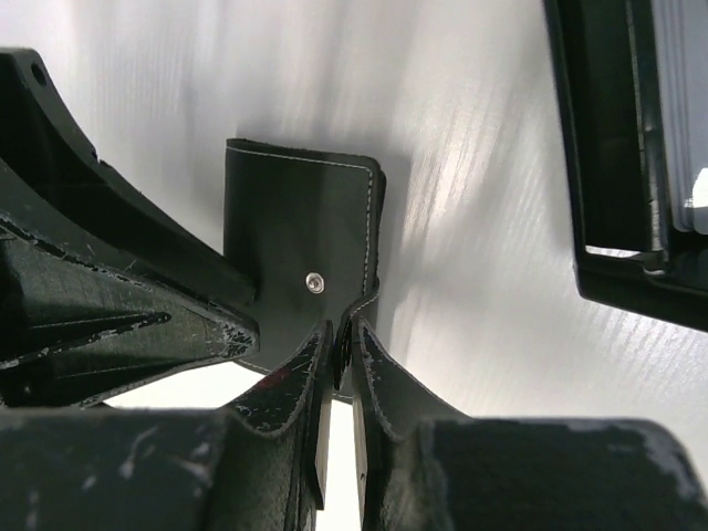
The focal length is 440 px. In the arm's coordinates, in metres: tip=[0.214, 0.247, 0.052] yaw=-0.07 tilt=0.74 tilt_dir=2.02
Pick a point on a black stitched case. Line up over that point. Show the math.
Black stitched case: at (303, 209)
Spot straight below the gripper: (368, 307)
Error right in the picture ≈ -0.028 m
Error up in the picture ≈ 0.036 m
Picture right, in the arm's axes = (cos(yaw), sin(yaw)) = (cos(-0.07), sin(-0.07)) = (0.998, -0.070)
Picture up, in the arm's axes = (-sin(yaw), cos(yaw)) = (0.070, 0.998)
Move = error right · picture right + error up · picture up = -0.028 · (0.998, -0.070) + 0.036 · (0.070, 0.998) = (-0.025, 0.038) m
New position = tip + move = (0.214, 0.247) + (-0.025, 0.038) = (0.189, 0.285) m
Distance to move = √((-0.025)² + 0.038²) = 0.045 m
Lined up before moving (within 0.02 m)? 0.045 ≥ 0.02, so no
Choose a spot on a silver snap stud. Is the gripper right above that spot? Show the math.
Silver snap stud: at (313, 281)
Spot straight below the gripper: (368, 307)
Error right in the picture ≈ -0.024 m
Error up in the picture ≈ 0.007 m
Picture right, in the arm's axes = (cos(yaw), sin(yaw)) = (cos(-0.07), sin(-0.07)) = (0.998, -0.070)
Picture up, in the arm's axes = (-sin(yaw), cos(yaw)) = (0.070, 0.998)
Move = error right · picture right + error up · picture up = -0.024 · (0.998, -0.070) + 0.007 · (0.070, 0.998) = (-0.023, 0.009) m
New position = tip + move = (0.214, 0.247) + (-0.023, 0.009) = (0.191, 0.256) m
Distance to move = √((-0.023)² + 0.009²) = 0.025 m
Lined up (within 0.02 m)? 0.025 ≥ 0.02, so no
